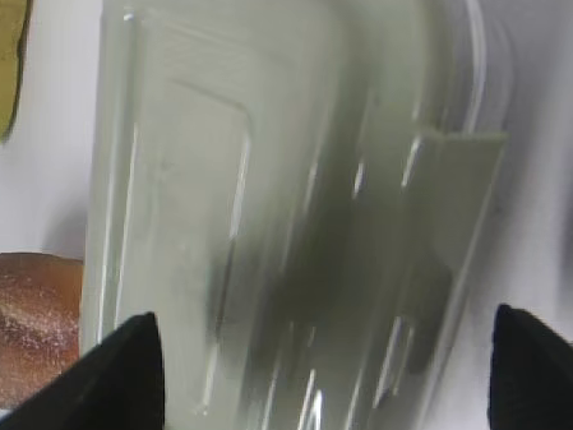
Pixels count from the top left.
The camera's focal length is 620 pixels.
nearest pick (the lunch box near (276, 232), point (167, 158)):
The lunch box near (276, 232)
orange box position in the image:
Not visible
